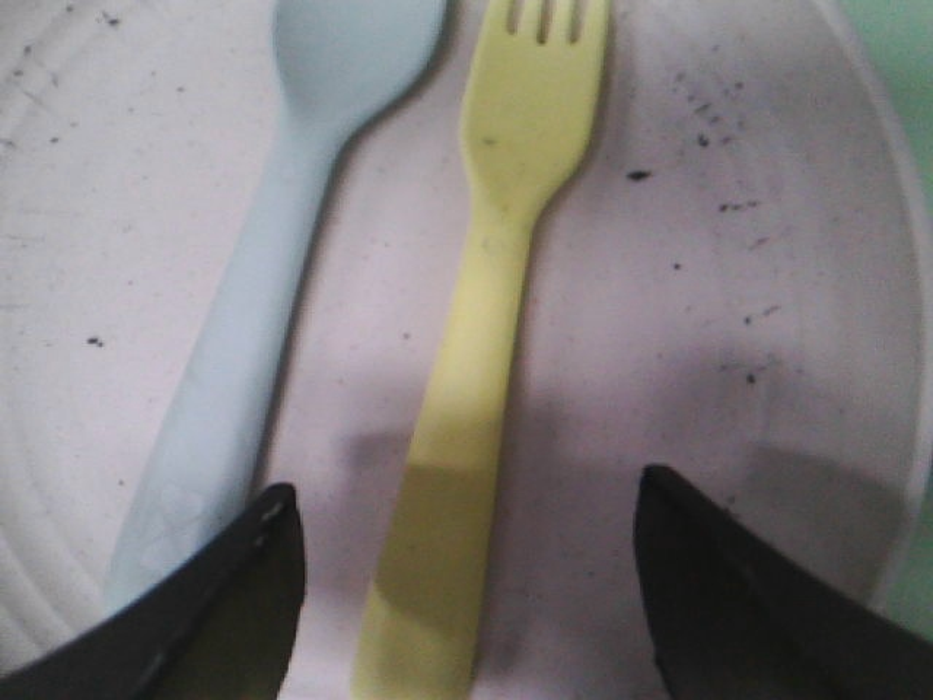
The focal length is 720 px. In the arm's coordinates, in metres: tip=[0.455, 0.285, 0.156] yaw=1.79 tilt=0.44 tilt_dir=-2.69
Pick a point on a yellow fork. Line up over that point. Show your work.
Yellow fork: at (532, 88)
Where the gripper would land: (490, 510)
Gap right in the picture ≈ 0.011 m
Gap up in the picture ≈ 0.080 m
Picture right, in the arm's axes = (cos(yaw), sin(yaw)) = (cos(1.79), sin(1.79)) = (-0.217, 0.976)
Picture up, in the arm's axes = (-sin(yaw), cos(yaw)) = (-0.976, -0.217)
Move = gap right · picture right + gap up · picture up = 0.011 · (-0.217, 0.976) + 0.080 · (-0.976, -0.217) = (-0.080, -0.007) m
Target = tip + move = (0.455, 0.285) + (-0.080, -0.007) = (0.375, 0.278) m
Length of the move = √((-0.080)² + (-0.007)²) = 0.080 m
Lined up before moving (within 0.02 m)? 0.080 ≥ 0.02, so no
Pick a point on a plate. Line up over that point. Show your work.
Plate: at (723, 324)
Where the gripper would land: (490, 510)
Gap right in the picture ≈ 0.047 m
Gap up in the picture ≈ 0.035 m
Picture right, in the arm's axes = (cos(yaw), sin(yaw)) = (cos(1.79), sin(1.79)) = (-0.217, 0.976)
Picture up, in the arm's axes = (-sin(yaw), cos(yaw)) = (-0.976, -0.217)
Move = gap right · picture right + gap up · picture up = 0.047 · (-0.217, 0.976) + 0.035 · (-0.976, -0.217) = (-0.044, 0.038) m
Target = tip + move = (0.455, 0.285) + (-0.044, 0.038) = (0.411, 0.323) m
Length of the move = √((-0.044)² + 0.038²) = 0.058 m
Lined up before moving (within 0.02 m)? 0.058 ≥ 0.02, so no
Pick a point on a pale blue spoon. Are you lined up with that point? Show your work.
Pale blue spoon: at (347, 54)
Where the gripper would land: (490, 510)
Gap right in the picture ≈ -0.024 m
Gap up in the picture ≈ 0.086 m
Picture right, in the arm's axes = (cos(yaw), sin(yaw)) = (cos(1.79), sin(1.79)) = (-0.217, 0.976)
Picture up, in the arm's axes = (-sin(yaw), cos(yaw)) = (-0.976, -0.217)
Move = gap right · picture right + gap up · picture up = -0.024 · (-0.217, 0.976) + 0.086 · (-0.976, -0.217) = (-0.079, -0.042) m
Target = tip + move = (0.455, 0.285) + (-0.079, -0.042) = (0.376, 0.243) m
Length of the move = √((-0.079)² + (-0.042)²) = 0.089 m
Lined up (within 0.02 m)? 0.089 ≥ 0.02, so no
